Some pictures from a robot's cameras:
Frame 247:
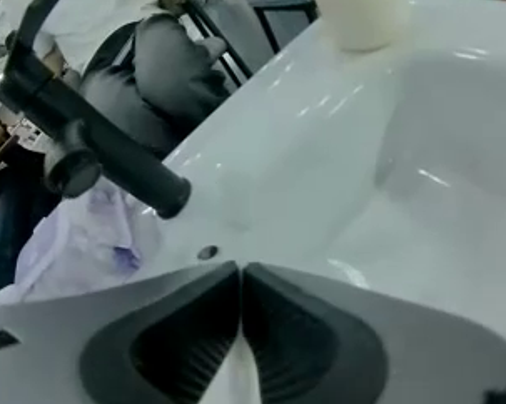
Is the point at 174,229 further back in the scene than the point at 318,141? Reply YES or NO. YES
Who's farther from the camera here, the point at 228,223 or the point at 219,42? The point at 219,42
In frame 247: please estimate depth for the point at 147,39 416 millimeters
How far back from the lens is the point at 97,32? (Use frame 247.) 525 millimeters
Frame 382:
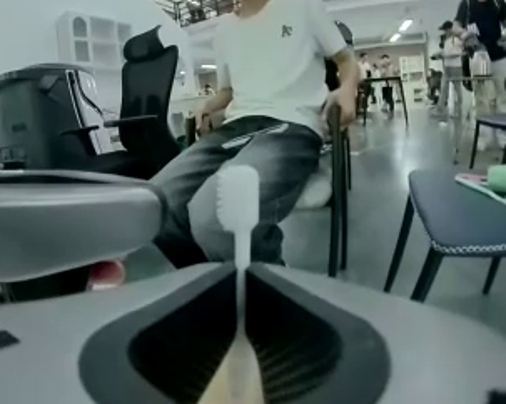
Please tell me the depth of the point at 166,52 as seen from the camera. 1137 millimeters
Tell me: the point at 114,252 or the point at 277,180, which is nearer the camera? The point at 114,252
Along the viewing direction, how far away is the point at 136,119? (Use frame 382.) 909 millimeters
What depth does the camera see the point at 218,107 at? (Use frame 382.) 857 millimeters
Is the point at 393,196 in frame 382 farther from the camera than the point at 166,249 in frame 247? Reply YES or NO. YES
